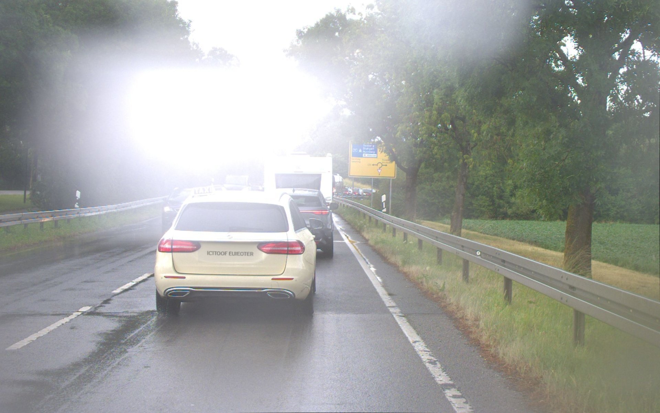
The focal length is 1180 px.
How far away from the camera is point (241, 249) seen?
12.8 metres

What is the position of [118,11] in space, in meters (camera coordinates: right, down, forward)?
(-9.08, -8.21, 51.10)

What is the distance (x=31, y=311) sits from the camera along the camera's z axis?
558 inches

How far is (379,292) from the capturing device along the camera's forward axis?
56.4 ft

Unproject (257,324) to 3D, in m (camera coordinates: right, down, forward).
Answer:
(-0.78, 1.34, 13.02)

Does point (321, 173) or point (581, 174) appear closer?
point (581, 174)

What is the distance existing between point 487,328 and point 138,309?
4.43 m

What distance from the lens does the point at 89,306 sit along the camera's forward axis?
14739 millimetres

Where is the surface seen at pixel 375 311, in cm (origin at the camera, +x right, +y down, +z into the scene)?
(59, 133, 1444)

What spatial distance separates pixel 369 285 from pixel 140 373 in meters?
9.29

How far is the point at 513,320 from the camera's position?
41.4 ft

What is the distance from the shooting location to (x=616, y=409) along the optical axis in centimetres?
749

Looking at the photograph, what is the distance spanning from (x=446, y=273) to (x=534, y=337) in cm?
872

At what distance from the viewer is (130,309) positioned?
46.8ft

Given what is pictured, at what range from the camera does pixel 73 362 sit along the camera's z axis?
10.00 m

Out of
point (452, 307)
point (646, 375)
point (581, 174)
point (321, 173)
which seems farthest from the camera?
point (321, 173)

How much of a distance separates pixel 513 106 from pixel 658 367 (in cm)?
1433

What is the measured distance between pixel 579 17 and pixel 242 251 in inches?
374

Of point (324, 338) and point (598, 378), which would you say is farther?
point (324, 338)

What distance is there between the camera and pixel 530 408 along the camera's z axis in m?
8.31

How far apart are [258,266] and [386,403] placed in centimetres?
463

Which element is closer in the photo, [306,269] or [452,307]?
[306,269]

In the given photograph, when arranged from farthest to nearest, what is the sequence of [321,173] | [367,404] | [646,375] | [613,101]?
[321,173] → [613,101] → [646,375] → [367,404]
